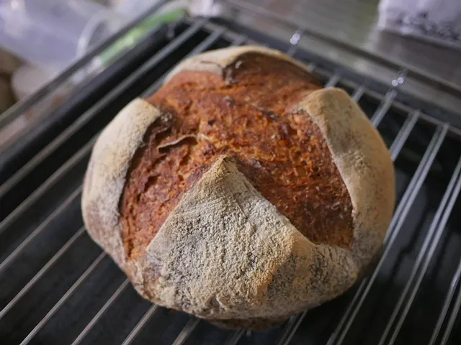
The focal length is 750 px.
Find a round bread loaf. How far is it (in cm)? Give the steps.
Location: (240, 190)
Edge pixels: (84, 190), (393, 188)
Size in pixels = √((393 - 84)² + (190 - 188)²) = 309 px
Actual size ≈ 21.0 cm
Distance = focal length · actual size / size in pixels = 750 · 21.0 / 309 = 51.0 cm
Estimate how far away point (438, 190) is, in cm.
63.4
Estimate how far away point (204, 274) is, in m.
0.476
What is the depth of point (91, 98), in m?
0.670
